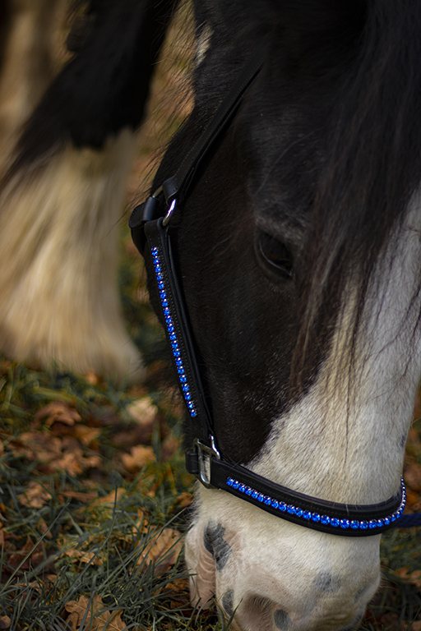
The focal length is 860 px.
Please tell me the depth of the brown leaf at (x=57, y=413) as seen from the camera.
122.1 centimeters
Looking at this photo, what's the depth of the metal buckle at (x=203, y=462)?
81.3 centimeters
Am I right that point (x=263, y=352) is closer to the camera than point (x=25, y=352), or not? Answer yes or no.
Yes
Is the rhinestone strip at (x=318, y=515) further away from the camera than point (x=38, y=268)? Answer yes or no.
No
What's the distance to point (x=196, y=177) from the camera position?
82.5 centimeters
